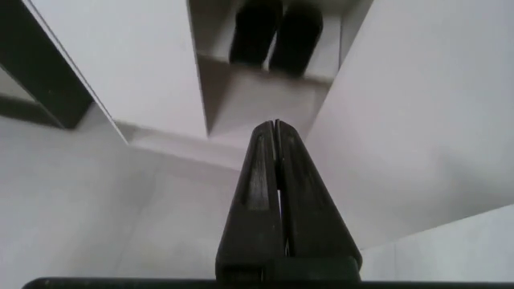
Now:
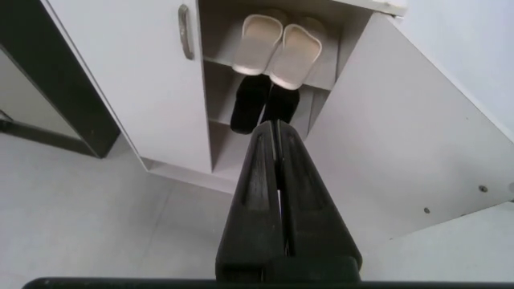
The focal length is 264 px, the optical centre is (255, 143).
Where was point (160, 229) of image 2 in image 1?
[143, 213]
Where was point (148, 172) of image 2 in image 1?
[130, 145]
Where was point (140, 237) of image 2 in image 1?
[118, 223]
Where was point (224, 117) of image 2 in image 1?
[220, 50]
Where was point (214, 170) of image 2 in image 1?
[210, 134]
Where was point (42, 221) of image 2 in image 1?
out of view
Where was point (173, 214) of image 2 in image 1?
[161, 194]
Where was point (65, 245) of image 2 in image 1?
[22, 236]
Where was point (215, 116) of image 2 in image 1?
[207, 48]
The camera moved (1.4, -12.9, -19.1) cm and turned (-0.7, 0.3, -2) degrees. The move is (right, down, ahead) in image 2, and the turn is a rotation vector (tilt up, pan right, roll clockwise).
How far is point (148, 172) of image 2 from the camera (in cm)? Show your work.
Match in image 1: (130, 145)
Lens distortion: small
Corrected for the turn = (130, 145) rotated by (0.7, -0.3, 2) degrees = (128, 137)
Parallax in y = 137 - 172 = -35 px
Pixels from centre = 137 - 143 = -6 px
Depth = (focal length * move down - pixels from centre * move ahead) / parallax = (264 * (-12.9) - (-6) * (-19.1)) / (-35) = (-3405.6 - 114.6) / (-35) = -3520.2 / (-35) = 100.6 cm
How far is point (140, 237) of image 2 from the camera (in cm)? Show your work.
Match in image 1: (118, 223)
Lens distortion: small
Corrected for the turn = (118, 223) rotated by (0.7, -0.3, 2) degrees = (114, 215)
Parallax in x = 114 - 140 = -26 px
Pixels from centre = 114 - 255 = -141 px
Depth = (focal length * move right - pixels from centre * move ahead) / parallax = (264 * 1.4 - (-141) * (-19.1)) / (-26) = (369.6 - 2693.1) / (-26) = -2323.5 / (-26) = 89.4 cm
